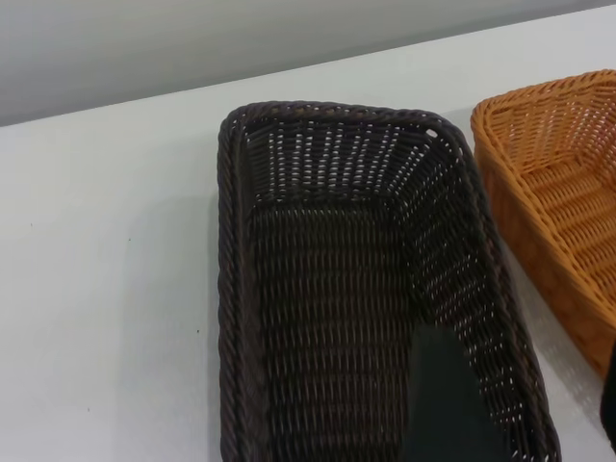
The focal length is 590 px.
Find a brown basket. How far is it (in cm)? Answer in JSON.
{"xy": [358, 236], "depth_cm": 52.7}
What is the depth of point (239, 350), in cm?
36.0
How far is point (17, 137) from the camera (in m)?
0.552
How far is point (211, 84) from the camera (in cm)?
69.5
